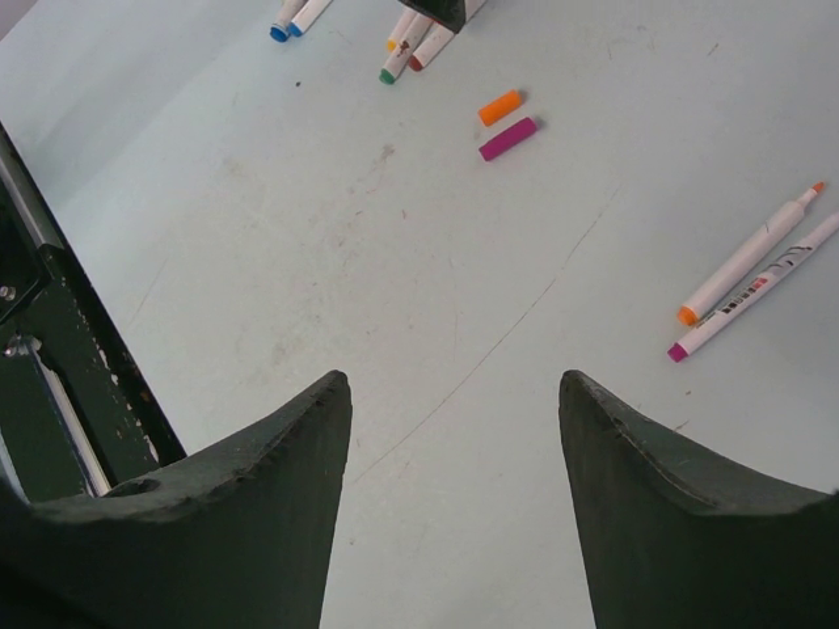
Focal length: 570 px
> How far must I push the gripper forward so the fingertips line up with the magenta cap at (522, 130)?
approx. 26.3cm
> L/R offset to the pen at (800, 252) from the tips?
19.4cm to the right
> hmm, the magenta cap at (522, 130)... left of my hand or right?
right
> depth of the pen at (800, 252)
approx. 31.4cm
